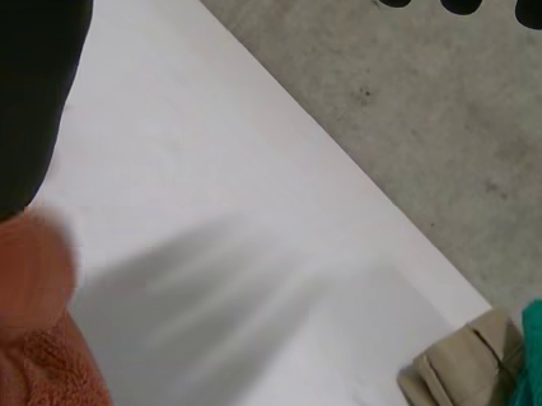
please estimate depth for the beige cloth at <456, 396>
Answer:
Roughly 0.313 metres.
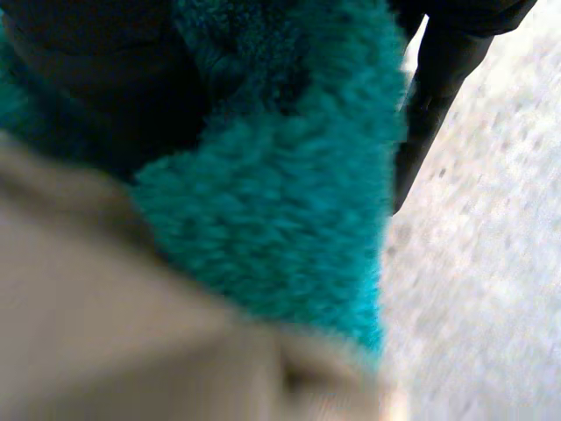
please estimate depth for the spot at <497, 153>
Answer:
Roughly 0.516 metres.
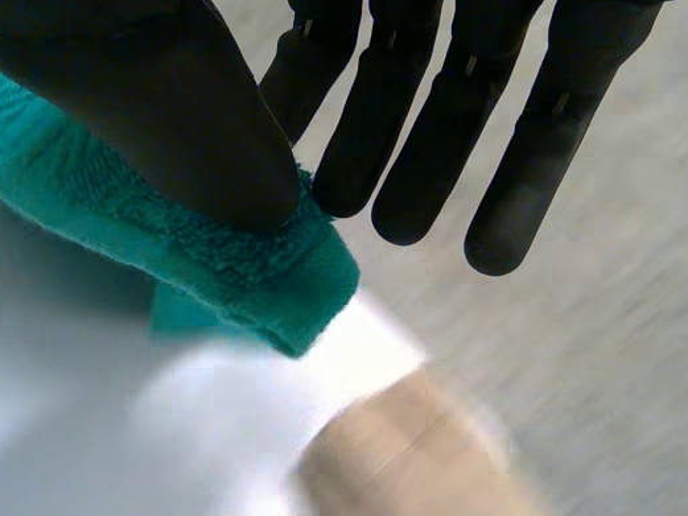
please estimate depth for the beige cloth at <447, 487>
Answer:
Roughly 0.253 metres.
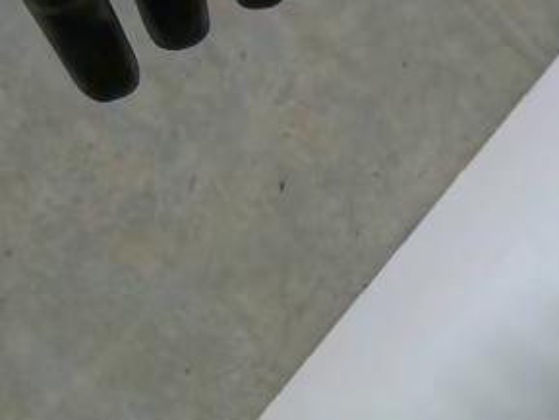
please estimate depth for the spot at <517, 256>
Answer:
Roughly 0.394 metres.
